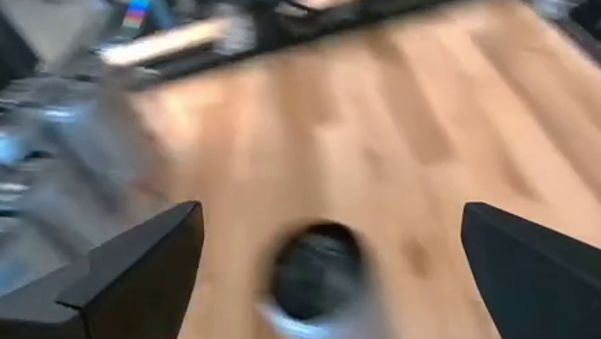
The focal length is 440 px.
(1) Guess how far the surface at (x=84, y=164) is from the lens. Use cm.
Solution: 38.4 cm
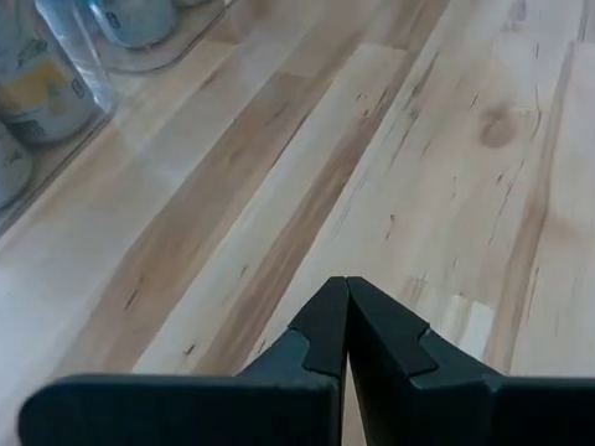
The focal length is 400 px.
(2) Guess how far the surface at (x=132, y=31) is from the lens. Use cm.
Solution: 29.9 cm
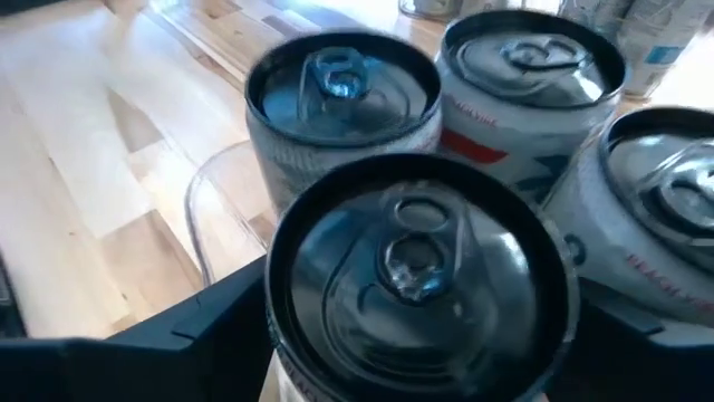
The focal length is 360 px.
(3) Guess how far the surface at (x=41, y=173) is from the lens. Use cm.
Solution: 29.3 cm
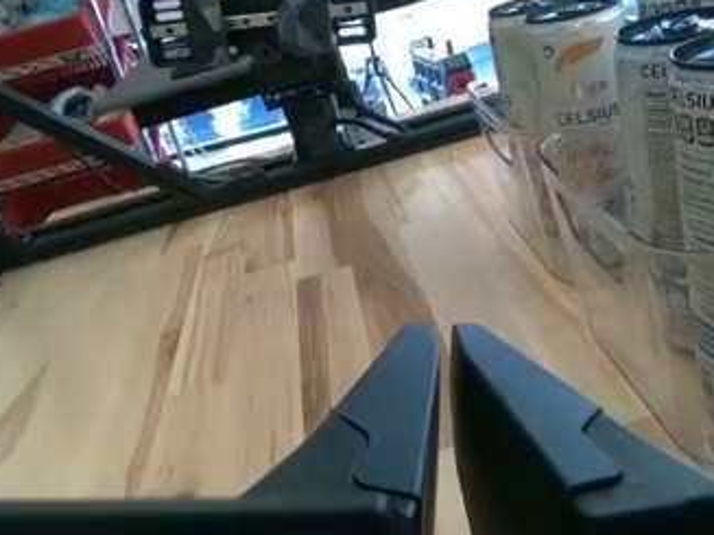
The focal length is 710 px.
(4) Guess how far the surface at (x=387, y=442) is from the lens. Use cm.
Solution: 6.8 cm
